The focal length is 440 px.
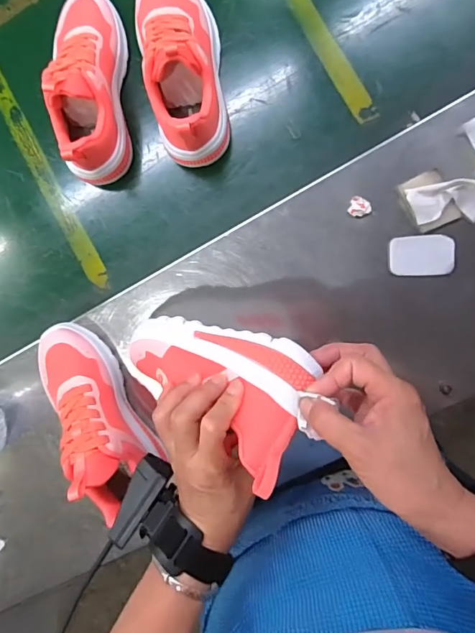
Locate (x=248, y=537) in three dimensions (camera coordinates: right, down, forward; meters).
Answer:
(0.007, 0.217, 0.469)

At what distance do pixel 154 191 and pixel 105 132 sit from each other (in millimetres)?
98

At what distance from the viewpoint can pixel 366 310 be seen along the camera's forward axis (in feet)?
1.57

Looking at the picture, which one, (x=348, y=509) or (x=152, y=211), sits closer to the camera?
(x=348, y=509)

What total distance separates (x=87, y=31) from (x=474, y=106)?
40.3 cm

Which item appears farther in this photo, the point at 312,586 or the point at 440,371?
the point at 440,371

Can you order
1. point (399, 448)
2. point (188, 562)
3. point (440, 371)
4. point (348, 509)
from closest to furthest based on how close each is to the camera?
1. point (399, 448)
2. point (188, 562)
3. point (348, 509)
4. point (440, 371)

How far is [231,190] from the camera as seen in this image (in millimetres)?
496

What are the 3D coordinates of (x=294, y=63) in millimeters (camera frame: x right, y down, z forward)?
(63, -286, 474)

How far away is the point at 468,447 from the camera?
117.9 cm

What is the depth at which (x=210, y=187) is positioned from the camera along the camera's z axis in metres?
0.50

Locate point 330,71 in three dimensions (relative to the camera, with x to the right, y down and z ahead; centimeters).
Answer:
(10.2, -27.3, 47.1)

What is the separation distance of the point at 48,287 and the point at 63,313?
0.127 feet

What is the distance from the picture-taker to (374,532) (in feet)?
1.32

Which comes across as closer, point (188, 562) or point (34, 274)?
point (188, 562)

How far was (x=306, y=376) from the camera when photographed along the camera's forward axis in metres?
0.34

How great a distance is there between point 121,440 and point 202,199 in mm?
276

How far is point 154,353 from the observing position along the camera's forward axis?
0.41 meters

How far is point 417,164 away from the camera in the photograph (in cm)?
45.5

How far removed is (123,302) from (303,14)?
38.1 centimetres

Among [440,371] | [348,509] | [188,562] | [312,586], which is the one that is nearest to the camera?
[188,562]

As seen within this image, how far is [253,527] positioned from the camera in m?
0.48

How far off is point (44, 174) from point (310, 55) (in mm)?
341
